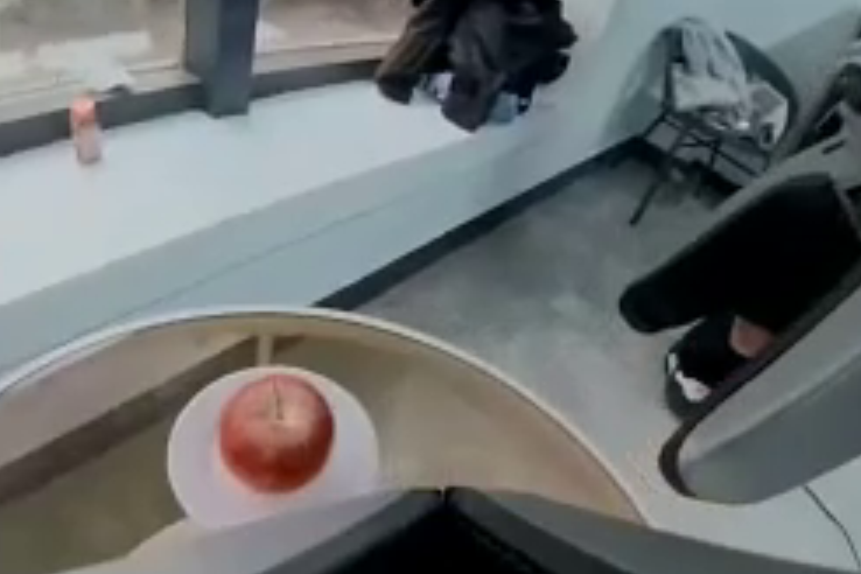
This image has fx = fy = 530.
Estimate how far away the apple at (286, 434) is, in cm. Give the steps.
Real span: about 8.2 cm
Edges: (218, 434), (334, 434)
Span in the image = 334 - 218 = 116 px
Depth = focal length * real span / span in the image = 530 * 8.2 / 116 = 37.5 cm
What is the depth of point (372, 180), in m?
0.998
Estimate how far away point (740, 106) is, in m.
1.870
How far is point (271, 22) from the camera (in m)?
1.096
